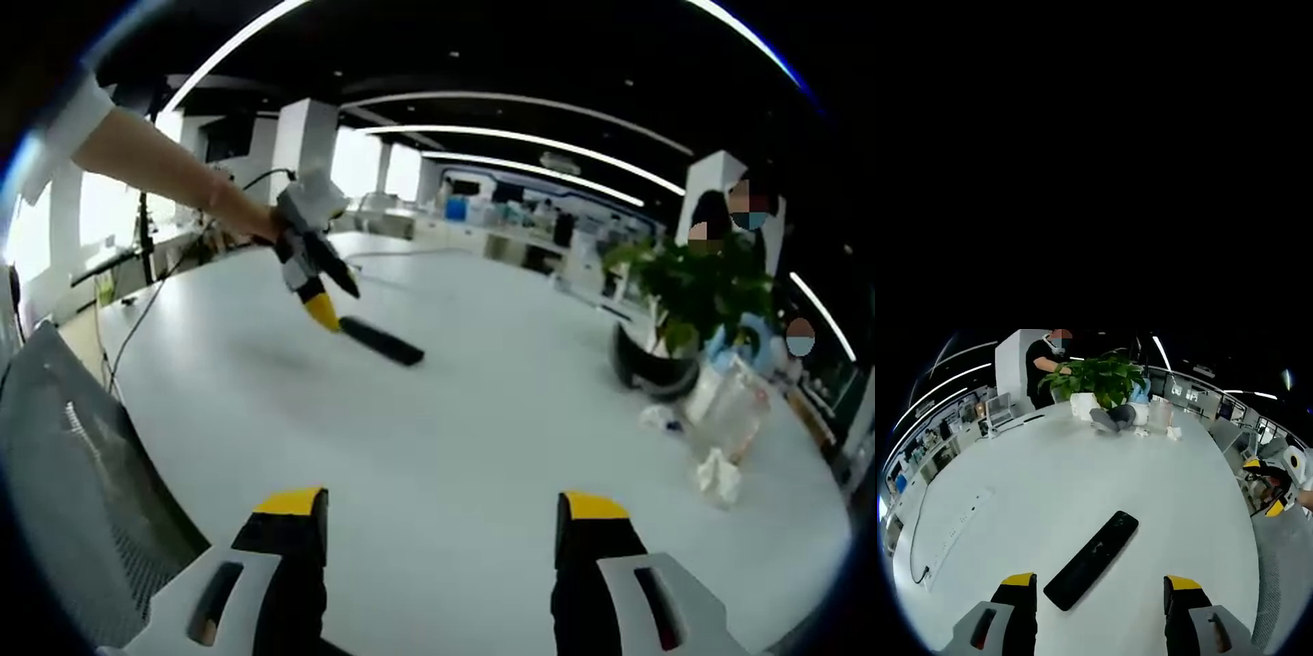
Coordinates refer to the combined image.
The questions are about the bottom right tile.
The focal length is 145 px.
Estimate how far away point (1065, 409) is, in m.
0.692
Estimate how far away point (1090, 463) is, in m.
0.307
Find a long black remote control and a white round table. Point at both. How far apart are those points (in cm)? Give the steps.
Long black remote control: at (1093, 559), depth ≈ 16.1 cm
White round table: at (1047, 479), depth ≈ 27.2 cm
Difference across the image ≈ 15.2 cm
Depth difference = 27.2 - 16.1 = 11.1 cm
Total distance = √(difference across the image² + depth difference²) = √(15.2² + 11.1²) = 18.8 cm
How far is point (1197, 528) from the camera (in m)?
0.204
